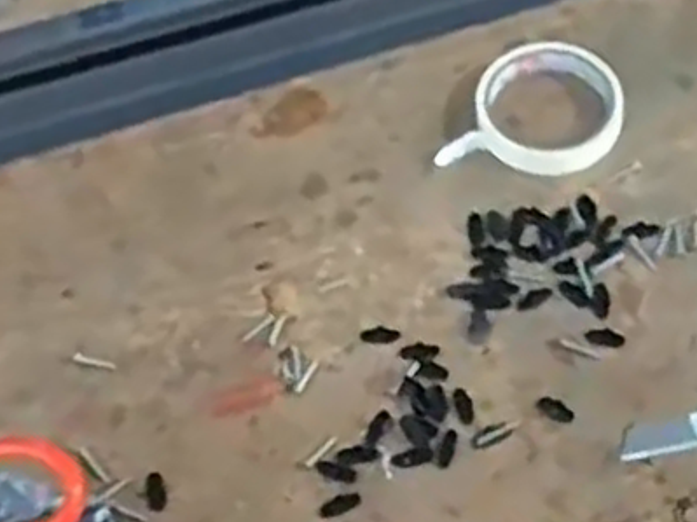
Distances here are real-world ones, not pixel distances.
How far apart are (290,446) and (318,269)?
114 mm

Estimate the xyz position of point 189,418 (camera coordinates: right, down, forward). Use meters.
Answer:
(-0.088, 0.089, 0.646)

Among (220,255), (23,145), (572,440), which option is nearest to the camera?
(572,440)

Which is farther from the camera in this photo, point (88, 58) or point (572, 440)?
point (88, 58)

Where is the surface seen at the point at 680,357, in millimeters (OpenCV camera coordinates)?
(188, 54, 623)

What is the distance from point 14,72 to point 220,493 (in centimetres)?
29.4

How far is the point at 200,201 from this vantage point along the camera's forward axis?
0.72m

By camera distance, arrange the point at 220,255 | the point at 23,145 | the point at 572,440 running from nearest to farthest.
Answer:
1. the point at 572,440
2. the point at 220,255
3. the point at 23,145

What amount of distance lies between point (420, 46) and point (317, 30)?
6.9 cm

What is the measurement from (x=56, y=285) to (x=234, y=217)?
0.11m

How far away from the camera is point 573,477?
0.60m

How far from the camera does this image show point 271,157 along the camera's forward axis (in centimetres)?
73.0

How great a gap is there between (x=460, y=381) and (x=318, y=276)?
111 millimetres

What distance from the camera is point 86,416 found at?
2.142 feet

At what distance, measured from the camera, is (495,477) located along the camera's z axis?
605 mm

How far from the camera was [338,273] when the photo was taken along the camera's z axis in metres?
0.68

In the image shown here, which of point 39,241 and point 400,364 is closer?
point 400,364

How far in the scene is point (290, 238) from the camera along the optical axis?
0.70 meters

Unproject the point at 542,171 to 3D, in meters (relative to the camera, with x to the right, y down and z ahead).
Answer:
(0.120, -0.055, 0.697)

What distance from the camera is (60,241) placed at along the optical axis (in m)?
0.72

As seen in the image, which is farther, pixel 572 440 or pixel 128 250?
pixel 128 250

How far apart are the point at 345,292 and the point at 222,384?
0.09 metres

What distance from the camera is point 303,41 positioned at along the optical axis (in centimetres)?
77.8
